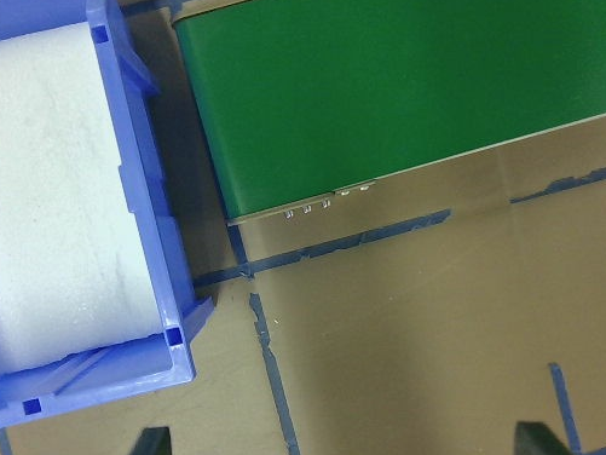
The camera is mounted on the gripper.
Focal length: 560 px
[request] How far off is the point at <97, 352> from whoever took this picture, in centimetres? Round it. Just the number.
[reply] 45
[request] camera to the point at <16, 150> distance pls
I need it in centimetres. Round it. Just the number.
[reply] 45
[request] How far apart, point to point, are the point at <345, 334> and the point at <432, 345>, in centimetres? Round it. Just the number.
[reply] 8
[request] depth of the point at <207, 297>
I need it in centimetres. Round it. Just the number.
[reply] 48
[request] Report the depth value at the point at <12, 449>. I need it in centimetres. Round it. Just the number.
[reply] 48
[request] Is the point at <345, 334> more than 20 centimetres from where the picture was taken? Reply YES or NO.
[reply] YES
